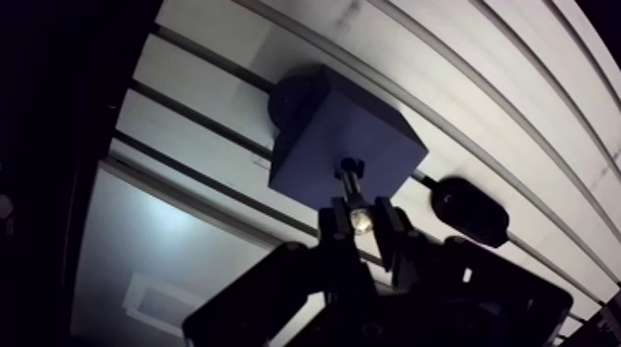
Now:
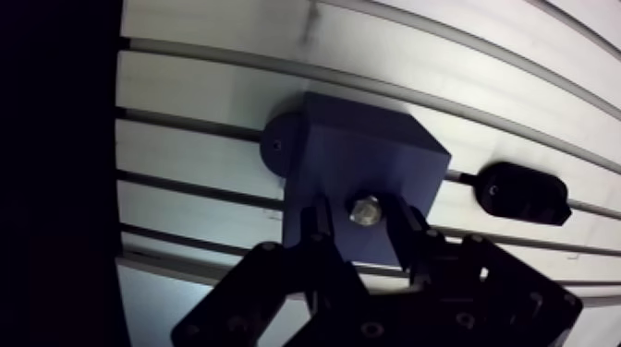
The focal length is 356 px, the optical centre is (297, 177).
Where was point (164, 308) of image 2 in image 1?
[128, 220]
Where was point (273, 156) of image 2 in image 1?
[278, 109]
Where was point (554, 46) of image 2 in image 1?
[536, 100]
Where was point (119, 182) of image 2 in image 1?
[129, 91]
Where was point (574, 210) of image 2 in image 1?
[509, 241]
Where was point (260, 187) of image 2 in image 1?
[255, 132]
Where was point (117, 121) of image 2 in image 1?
[150, 35]
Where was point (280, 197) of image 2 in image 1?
[269, 147]
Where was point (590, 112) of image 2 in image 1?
[548, 164]
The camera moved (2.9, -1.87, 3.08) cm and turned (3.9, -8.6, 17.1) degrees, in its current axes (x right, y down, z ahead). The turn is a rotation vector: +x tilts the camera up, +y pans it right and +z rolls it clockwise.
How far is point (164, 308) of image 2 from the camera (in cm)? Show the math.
In image 1: (128, 220)
Lens distortion: too large to triangulate
Estimated depth ≈ 29.5 cm
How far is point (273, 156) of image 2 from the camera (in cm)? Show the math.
In image 1: (278, 109)
Lens distortion: small
Without the rotation = (278, 109) rotated by (-3.9, 8.6, -17.1) degrees = (315, 134)
Parallax in x = 315 - 273 = 42 px
Pixels from centre = 315 - 297 = 18 px
Depth = (focal length · move right - pixels from centre · move ahead) / parallax = (356 · 2.9 - 18 · 3.08) / 42 = (1032.4 - 55.44) / 42 = 976.96 / 42 = 23.3 cm
